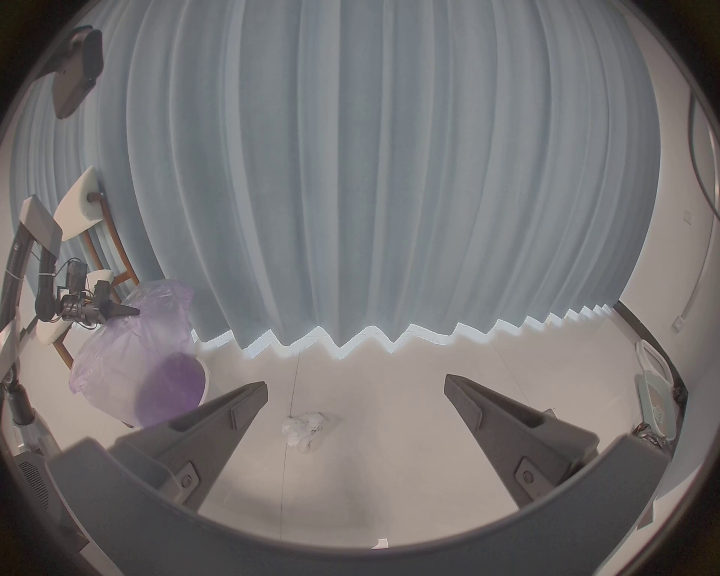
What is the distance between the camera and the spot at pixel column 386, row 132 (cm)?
35.8

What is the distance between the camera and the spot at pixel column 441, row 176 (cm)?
42.7

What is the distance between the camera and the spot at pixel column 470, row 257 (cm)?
53.1

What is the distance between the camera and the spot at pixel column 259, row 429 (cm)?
45.6

